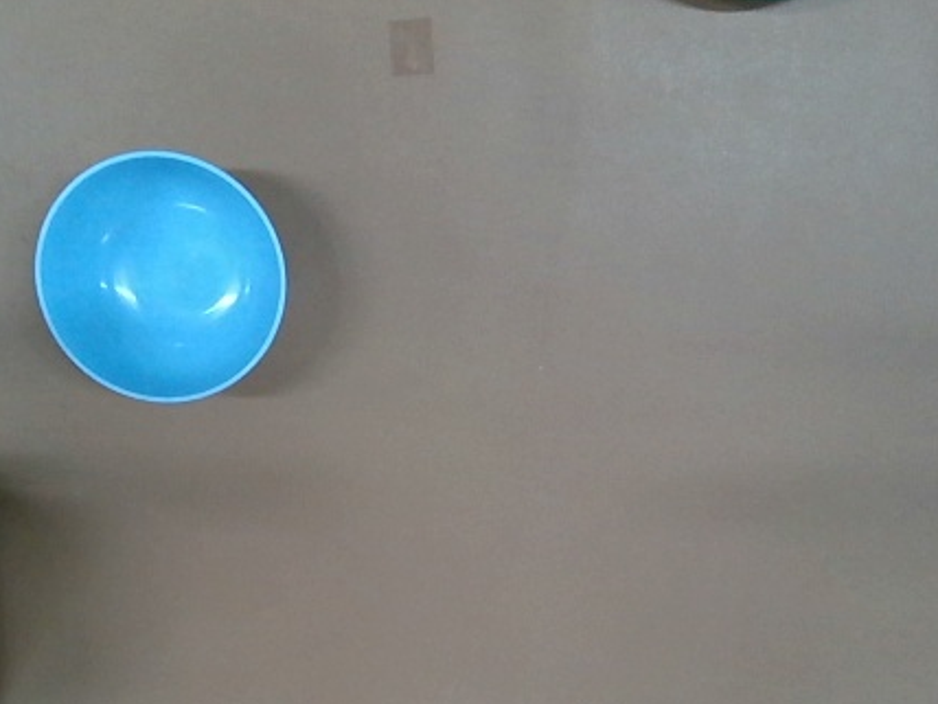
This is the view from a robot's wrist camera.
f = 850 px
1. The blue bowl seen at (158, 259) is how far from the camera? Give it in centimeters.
Roughly 49.4 cm.
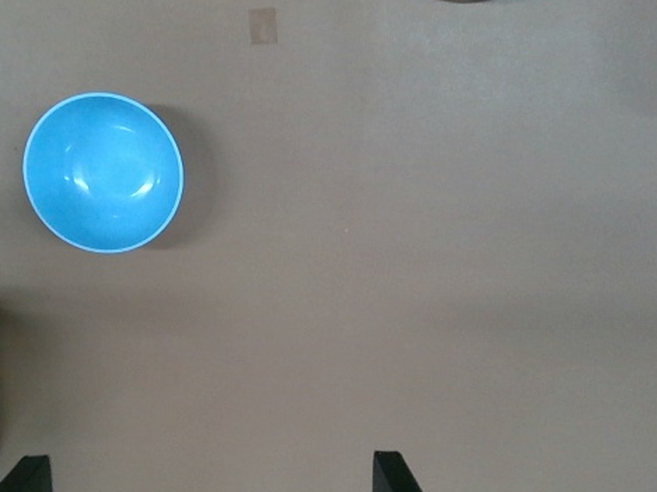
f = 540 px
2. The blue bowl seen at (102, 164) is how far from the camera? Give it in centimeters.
Roughly 49.5 cm.
